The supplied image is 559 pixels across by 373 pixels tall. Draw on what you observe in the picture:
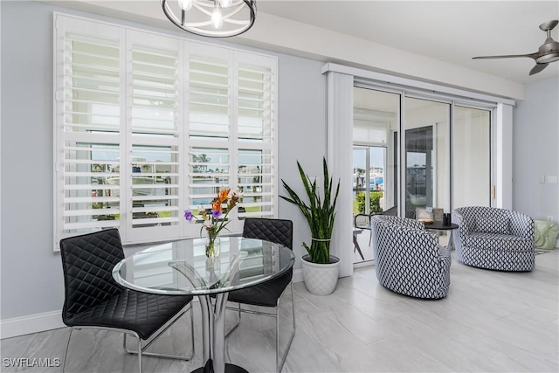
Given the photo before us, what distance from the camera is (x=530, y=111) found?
17.4ft

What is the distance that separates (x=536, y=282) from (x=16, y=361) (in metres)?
5.00

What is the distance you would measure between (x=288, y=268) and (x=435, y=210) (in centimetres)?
304

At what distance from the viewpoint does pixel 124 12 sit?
2.50m

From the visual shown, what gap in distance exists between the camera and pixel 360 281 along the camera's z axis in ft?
11.4

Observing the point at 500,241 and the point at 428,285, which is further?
the point at 500,241

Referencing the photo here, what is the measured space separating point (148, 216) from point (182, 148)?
2.36 feet

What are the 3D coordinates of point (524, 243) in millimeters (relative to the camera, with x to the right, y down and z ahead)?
(3049, 707, 3639)

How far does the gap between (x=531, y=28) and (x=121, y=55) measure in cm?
439

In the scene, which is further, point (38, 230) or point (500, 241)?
point (500, 241)

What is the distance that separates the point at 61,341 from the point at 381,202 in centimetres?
381

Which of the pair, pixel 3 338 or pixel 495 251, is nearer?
pixel 3 338

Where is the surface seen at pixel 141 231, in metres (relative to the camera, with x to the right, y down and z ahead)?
(-1.27, 0.42, 2.69)

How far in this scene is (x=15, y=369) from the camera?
1907 mm

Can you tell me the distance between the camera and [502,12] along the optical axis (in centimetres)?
303

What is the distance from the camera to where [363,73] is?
146 inches

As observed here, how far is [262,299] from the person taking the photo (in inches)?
74.9

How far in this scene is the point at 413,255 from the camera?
293 centimetres

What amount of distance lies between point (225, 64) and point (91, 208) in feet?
6.14

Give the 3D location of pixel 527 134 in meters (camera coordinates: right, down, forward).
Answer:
(4.56, -0.95, 5.36)

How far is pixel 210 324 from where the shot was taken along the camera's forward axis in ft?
5.45

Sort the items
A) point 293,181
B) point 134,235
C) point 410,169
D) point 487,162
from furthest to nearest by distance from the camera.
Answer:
point 487,162
point 410,169
point 293,181
point 134,235

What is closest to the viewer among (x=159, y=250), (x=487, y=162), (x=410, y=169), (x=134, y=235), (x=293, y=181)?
(x=159, y=250)
